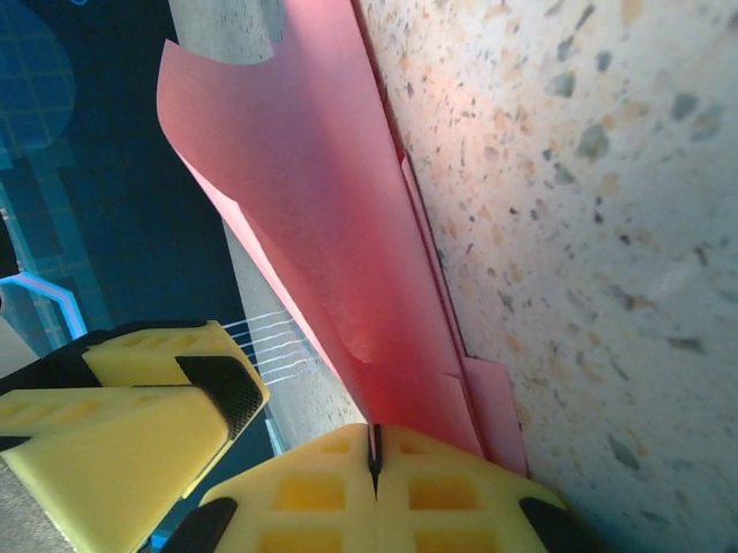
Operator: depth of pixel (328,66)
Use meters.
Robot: 0.092 meters
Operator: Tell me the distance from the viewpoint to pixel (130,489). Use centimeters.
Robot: 9.7 centimeters
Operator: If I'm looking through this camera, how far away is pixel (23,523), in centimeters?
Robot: 9.7 centimeters
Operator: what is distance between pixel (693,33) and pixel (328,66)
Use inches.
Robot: 2.8 inches
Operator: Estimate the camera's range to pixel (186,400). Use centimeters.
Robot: 10.4 centimeters
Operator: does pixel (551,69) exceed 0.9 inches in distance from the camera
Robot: Yes
